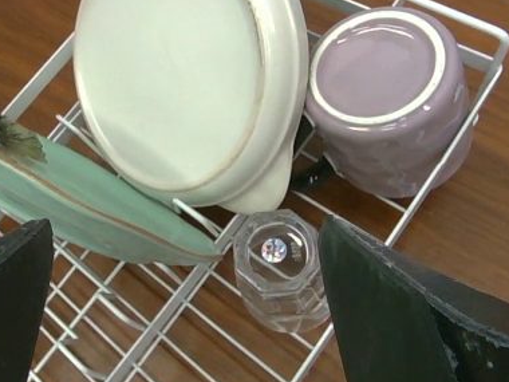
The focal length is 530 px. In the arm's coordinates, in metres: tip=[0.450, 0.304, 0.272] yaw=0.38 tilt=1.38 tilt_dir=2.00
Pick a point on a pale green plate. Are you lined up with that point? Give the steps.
Pale green plate: at (27, 174)
Where the gripper would land if it went straight down: (279, 358)
Error right in the image: about -0.070 m
Error up in the image: about 0.039 m
Image right, in the arm's axes = (cos(yaw), sin(yaw)) = (cos(0.38), sin(0.38)) = (0.929, 0.371)
Image up, in the arm's axes = (-sin(yaw), cos(yaw)) = (-0.371, 0.929)
Move = error right * image right + error up * image up = -0.070 * (0.929, 0.371) + 0.039 * (-0.371, 0.929) = (-0.079, 0.010) m
Target = tip + move = (0.450, 0.304) + (-0.079, 0.010) = (0.371, 0.314) m
Distance to move = sqrt((-0.079)^2 + 0.010^2) = 0.080 m
Lined up (within 0.02 m)? 0.080 >= 0.02, so no
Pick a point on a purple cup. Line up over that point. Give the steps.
Purple cup: at (387, 98)
Where the gripper would land if it went straight down: (279, 358)
Error right in the image: about 0.080 m
Error up in the image: about 0.105 m
Image right, in the arm's axes = (cos(yaw), sin(yaw)) = (cos(0.38), sin(0.38)) = (0.929, 0.371)
Image up, in the arm's axes = (-sin(yaw), cos(yaw)) = (-0.371, 0.929)
Move = error right * image right + error up * image up = 0.080 * (0.929, 0.371) + 0.105 * (-0.371, 0.929) = (0.035, 0.127) m
Target = tip + move = (0.450, 0.304) + (0.035, 0.127) = (0.485, 0.431) m
Distance to move = sqrt(0.035^2 + 0.127^2) = 0.132 m
Lined up before moving (within 0.02 m)? 0.132 >= 0.02, so no
